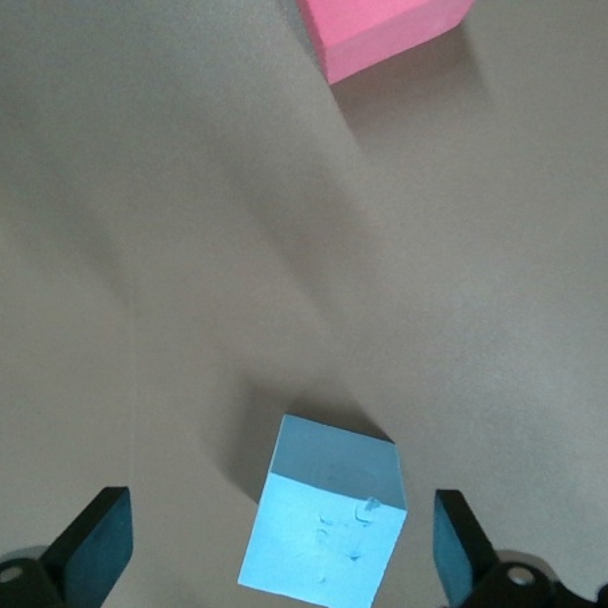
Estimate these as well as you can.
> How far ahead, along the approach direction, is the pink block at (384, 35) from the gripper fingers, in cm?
2.8 centimetres.
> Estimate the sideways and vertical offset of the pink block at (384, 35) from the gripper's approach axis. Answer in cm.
Right by 3.5 centimetres, up by 16.1 centimetres.
